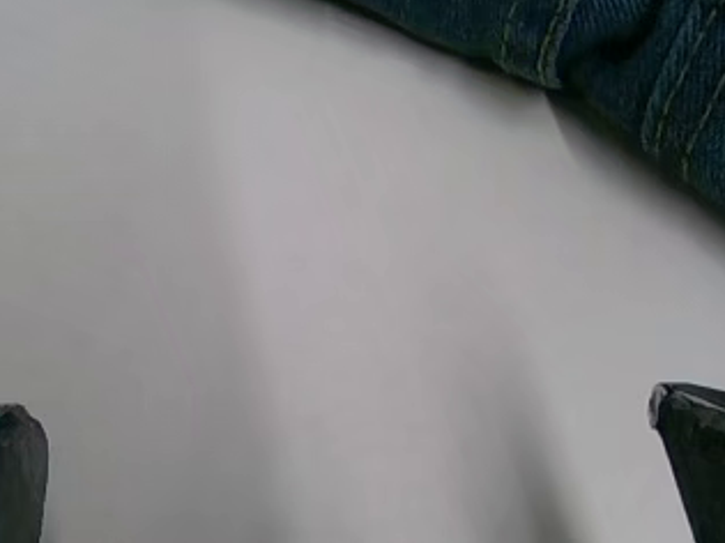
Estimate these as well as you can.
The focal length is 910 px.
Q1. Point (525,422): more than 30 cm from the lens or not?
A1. no

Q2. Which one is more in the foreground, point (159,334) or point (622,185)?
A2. point (159,334)

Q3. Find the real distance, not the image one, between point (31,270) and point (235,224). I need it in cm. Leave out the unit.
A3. 3.4

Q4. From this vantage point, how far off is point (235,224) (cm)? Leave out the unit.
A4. 14.9

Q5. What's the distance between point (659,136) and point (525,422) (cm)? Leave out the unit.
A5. 6.7

